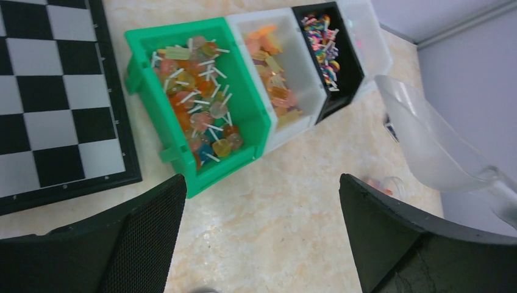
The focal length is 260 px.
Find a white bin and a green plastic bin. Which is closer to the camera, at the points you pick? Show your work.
White bin: pixel (300, 74), depth ≈ 40.8 cm
Green plastic bin: pixel (149, 39), depth ≈ 26.2 cm
Compare the depths: 26.2 < 40.8
Closer: green plastic bin
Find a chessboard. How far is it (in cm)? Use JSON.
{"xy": [69, 152], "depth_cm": 25.6}
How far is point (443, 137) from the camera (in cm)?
21.3
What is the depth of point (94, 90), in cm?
27.6
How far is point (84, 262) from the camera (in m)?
0.063
